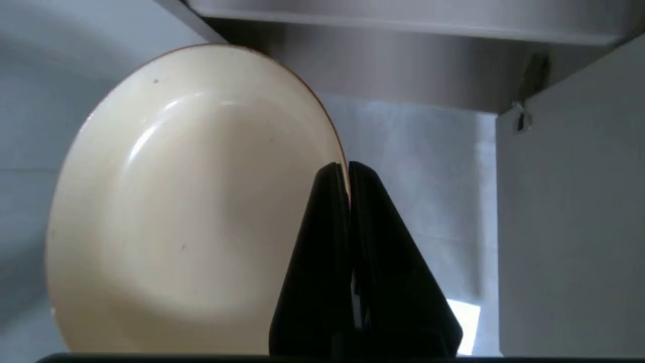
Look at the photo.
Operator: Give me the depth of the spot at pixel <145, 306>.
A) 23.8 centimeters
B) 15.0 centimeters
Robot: B
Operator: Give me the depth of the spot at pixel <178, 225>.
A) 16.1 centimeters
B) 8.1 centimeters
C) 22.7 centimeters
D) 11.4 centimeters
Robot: A
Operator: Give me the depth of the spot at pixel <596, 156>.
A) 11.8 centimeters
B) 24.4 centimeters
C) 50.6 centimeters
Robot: B
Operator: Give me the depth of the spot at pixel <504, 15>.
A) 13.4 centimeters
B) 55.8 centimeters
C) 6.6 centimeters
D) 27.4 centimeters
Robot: D
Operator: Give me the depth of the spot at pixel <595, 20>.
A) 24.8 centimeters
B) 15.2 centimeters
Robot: A
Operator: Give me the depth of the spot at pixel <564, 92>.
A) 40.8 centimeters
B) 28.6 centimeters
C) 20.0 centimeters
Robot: B
